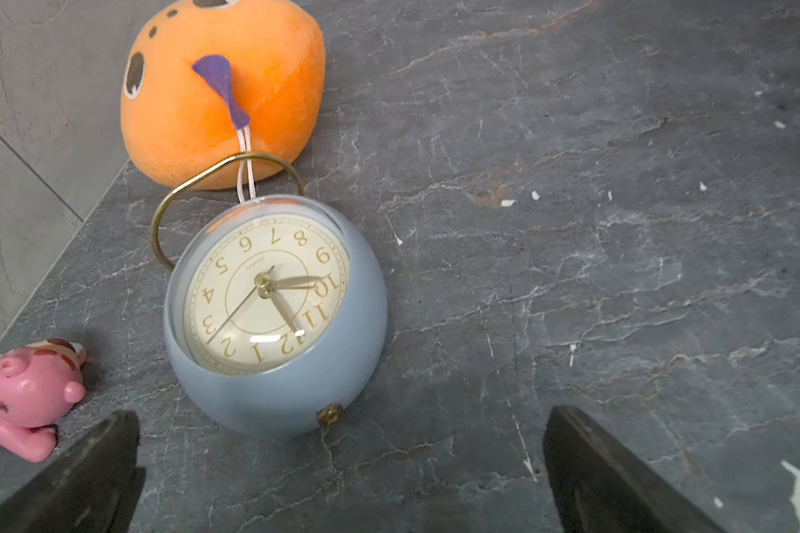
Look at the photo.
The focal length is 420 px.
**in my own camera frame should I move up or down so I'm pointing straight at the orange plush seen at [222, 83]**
up

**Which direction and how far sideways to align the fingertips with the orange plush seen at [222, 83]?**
left by 54 mm

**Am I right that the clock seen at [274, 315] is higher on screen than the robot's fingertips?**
yes

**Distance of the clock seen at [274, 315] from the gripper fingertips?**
about 62 mm

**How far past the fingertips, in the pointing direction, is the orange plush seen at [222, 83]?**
about 128 mm

